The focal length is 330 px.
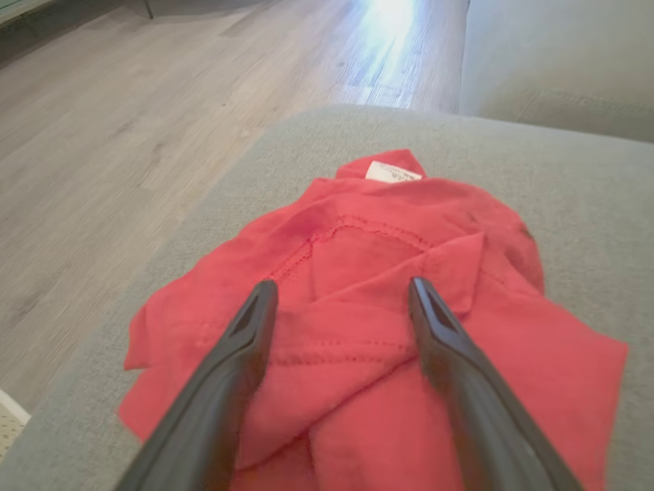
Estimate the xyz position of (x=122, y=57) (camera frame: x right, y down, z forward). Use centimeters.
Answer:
(-79.4, -73.2, 132.7)

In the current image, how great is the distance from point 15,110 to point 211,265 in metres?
1.474

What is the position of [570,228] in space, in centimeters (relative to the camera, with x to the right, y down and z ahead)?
(14.1, -1.0, 18.5)

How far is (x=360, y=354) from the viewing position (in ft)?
0.256

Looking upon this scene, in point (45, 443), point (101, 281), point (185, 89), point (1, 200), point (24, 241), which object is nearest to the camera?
point (45, 443)

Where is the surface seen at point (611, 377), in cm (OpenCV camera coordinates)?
(7.4, 3.4, 7.9)

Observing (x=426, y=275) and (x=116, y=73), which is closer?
(x=426, y=275)

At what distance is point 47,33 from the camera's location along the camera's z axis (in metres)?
1.590

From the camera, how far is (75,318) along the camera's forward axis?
0.599 m

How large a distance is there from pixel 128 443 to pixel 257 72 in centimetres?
126.1

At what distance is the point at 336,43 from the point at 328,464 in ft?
4.964

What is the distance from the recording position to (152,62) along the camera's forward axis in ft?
4.212

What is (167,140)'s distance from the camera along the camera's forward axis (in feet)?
3.077

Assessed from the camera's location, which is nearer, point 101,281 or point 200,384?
point 200,384

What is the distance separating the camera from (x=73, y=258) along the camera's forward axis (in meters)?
0.686

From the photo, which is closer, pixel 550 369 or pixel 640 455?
pixel 550 369

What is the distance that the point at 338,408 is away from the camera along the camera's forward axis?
0.075m

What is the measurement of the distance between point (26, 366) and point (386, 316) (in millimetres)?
707

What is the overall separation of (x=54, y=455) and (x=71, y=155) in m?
1.020

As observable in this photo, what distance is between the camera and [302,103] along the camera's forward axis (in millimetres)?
1028

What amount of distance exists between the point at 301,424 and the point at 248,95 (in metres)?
1.157

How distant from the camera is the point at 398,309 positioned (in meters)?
0.095

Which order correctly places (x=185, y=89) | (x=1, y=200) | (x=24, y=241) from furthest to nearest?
(x=185, y=89)
(x=1, y=200)
(x=24, y=241)
